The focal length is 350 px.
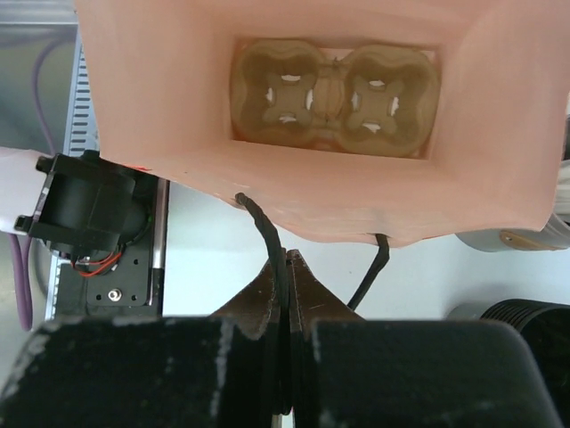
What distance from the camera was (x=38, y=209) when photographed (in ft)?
0.842

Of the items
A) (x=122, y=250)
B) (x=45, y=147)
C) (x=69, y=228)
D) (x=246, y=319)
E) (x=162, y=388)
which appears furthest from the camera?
(x=45, y=147)

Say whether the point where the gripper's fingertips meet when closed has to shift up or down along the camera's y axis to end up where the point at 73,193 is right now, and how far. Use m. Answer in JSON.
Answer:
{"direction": "up", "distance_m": 0.035}

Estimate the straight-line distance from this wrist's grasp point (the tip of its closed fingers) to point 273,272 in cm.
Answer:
3.6

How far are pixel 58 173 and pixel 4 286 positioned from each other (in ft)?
0.768

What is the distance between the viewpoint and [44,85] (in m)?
0.447

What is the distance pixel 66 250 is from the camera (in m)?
0.285

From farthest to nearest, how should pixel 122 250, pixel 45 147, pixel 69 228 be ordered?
pixel 45 147, pixel 122 250, pixel 69 228

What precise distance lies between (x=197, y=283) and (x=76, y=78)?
12.11 inches

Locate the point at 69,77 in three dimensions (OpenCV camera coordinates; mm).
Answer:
(-284, -180, 447)

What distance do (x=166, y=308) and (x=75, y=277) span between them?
112mm

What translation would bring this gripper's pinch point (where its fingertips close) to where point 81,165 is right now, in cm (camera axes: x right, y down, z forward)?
(-16.3, -5.7, 12.3)

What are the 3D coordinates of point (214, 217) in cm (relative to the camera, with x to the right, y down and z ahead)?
(-8.9, 0.1, 41.3)

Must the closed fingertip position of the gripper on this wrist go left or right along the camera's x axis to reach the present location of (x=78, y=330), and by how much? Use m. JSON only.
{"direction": "left", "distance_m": 0.019}

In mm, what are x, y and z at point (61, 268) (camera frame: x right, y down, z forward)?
(-263, 61, 399)

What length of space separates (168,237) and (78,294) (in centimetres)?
11.8

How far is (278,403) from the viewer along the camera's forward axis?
7.5cm

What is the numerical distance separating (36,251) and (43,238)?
18.5 centimetres

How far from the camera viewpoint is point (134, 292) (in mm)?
391

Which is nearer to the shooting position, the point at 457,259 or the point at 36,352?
the point at 36,352

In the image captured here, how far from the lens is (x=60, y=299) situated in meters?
0.394

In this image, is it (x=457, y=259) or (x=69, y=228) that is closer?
(x=69, y=228)

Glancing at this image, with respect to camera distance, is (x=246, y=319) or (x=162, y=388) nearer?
(x=162, y=388)

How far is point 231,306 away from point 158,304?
34.5cm

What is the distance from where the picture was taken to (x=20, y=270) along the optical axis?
0.397 m

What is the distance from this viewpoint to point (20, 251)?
40.3 cm

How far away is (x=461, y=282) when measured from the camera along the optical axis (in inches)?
15.72
